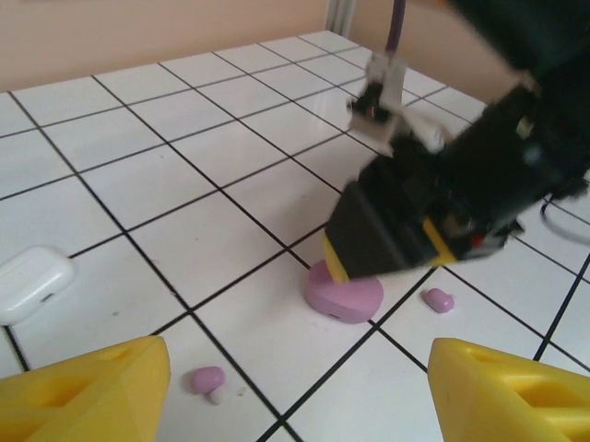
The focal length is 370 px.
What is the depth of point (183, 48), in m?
0.590
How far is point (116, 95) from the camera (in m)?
0.473
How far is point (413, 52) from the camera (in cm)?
72.0
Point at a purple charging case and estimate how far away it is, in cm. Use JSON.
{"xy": [353, 301], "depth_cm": 26.4}
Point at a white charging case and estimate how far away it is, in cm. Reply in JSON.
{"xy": [40, 272], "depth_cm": 25.5}
